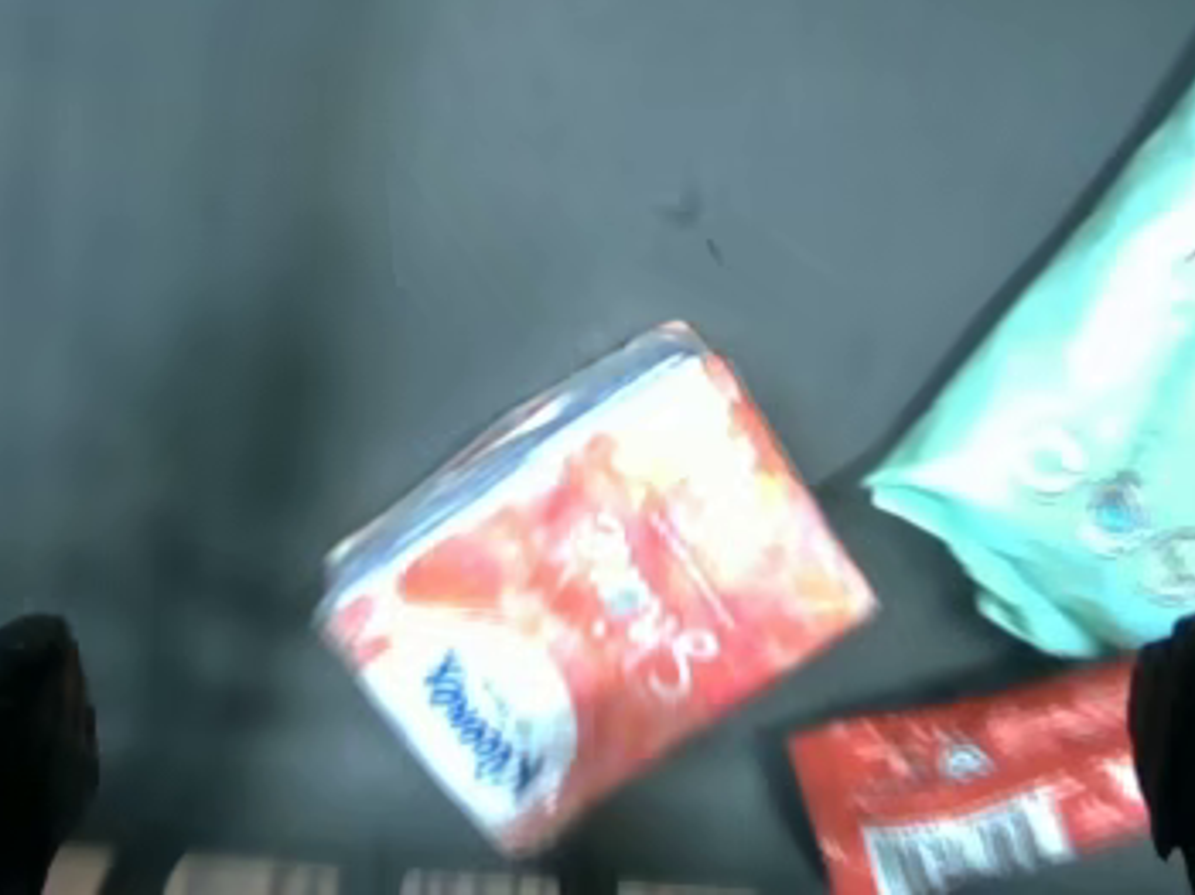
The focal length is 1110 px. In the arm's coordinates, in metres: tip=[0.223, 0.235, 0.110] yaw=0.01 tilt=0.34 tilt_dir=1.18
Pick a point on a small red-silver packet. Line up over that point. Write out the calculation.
Small red-silver packet: at (606, 575)
Where the gripper would land: (557, 445)
Error right in the image: about 0.008 m
Error up in the image: about -0.020 m
Image right, in the arm's axes = (cos(yaw), sin(yaw)) = (cos(0.01), sin(0.01)) = (1.000, 0.010)
Image up, in the arm's axes = (-sin(yaw), cos(yaw)) = (-0.010, 1.000)
Move = error right * image right + error up * image up = 0.008 * (1.000, 0.010) + (-0.020) * (-0.010, 1.000) = (0.008, -0.020) m
Goal = tip + move = (0.223, 0.235) + (0.008, -0.020) = (0.231, 0.215) m
Distance to move = sqrt(0.008^2 + (-0.020)^2) = 0.022 m
Lined up already (within 0.02 m)? 0.022 >= 0.02, so no
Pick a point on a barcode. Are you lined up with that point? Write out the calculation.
Barcode: at (1002, 842)
Where the gripper would land: (557, 445)
Error right in the image: about 0.074 m
Error up in the image: about -0.070 m
Image right, in the arm's axes = (cos(yaw), sin(yaw)) = (cos(0.01), sin(0.01)) = (1.000, 0.010)
Image up, in the arm's axes = (-sin(yaw), cos(yaw)) = (-0.010, 1.000)
Move = error right * image right + error up * image up = 0.074 * (1.000, 0.010) + (-0.070) * (-0.010, 1.000) = (0.075, -0.069) m
Goal = tip + move = (0.223, 0.235) + (0.075, -0.069) = (0.298, 0.166) m
Distance to move = sqrt(0.075^2 + (-0.069)^2) = 0.102 m
Lined up (within 0.02 m)? 0.102 >= 0.02, so no
